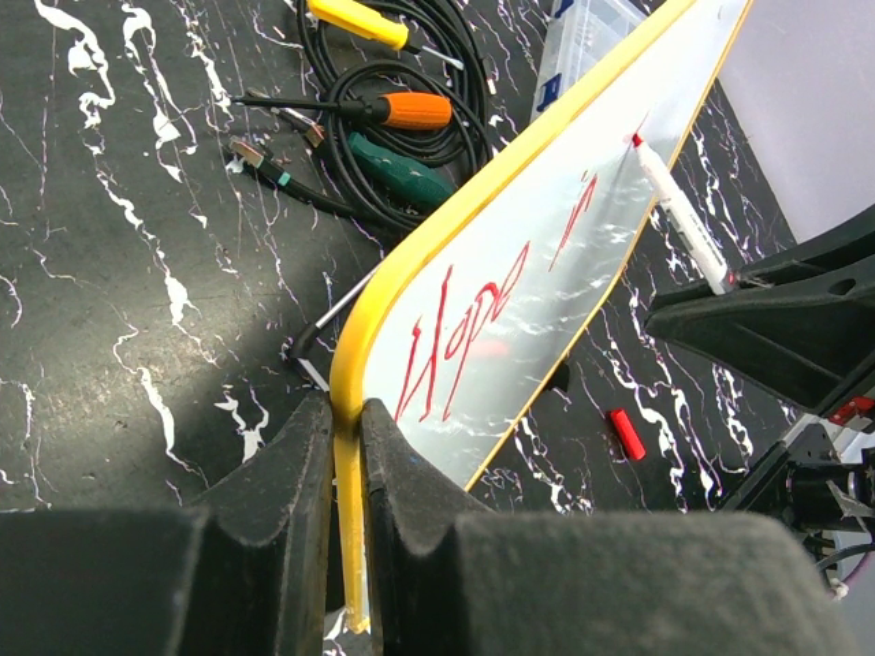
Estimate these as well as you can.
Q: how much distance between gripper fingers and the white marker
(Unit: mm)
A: Around 201 mm
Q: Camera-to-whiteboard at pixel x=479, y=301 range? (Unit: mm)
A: Around 179 mm
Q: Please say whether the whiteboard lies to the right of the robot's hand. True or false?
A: True
